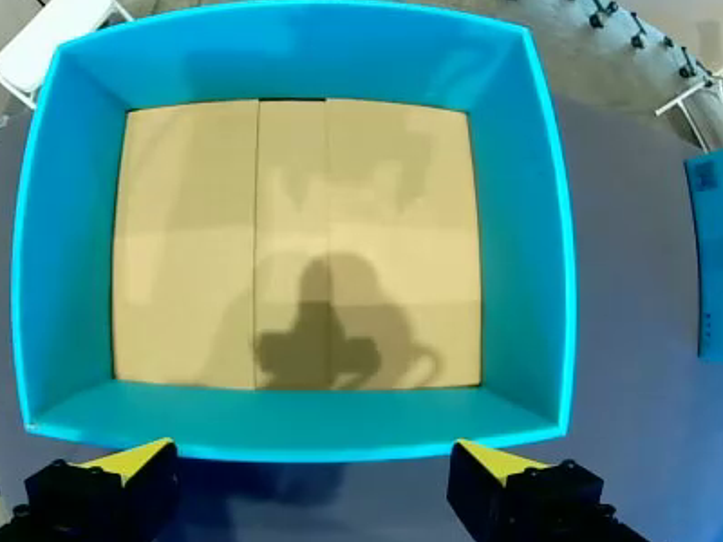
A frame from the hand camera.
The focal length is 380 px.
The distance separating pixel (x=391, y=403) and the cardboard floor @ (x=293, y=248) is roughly 159 millimeters.
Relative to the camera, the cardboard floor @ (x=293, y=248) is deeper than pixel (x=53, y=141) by 130 millimeters.
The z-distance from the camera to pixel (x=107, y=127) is 289 millimeters.
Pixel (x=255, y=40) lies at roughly 254 millimeters from the camera.
